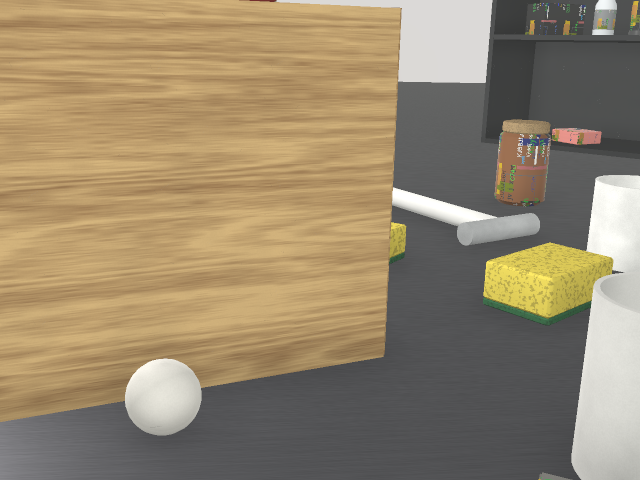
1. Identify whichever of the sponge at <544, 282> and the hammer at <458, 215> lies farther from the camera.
The hammer
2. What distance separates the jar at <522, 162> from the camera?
39.4 inches
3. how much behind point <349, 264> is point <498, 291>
5.0 inches
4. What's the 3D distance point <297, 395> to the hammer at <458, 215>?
19.0 inches
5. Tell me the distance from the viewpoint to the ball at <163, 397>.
15.0 inches
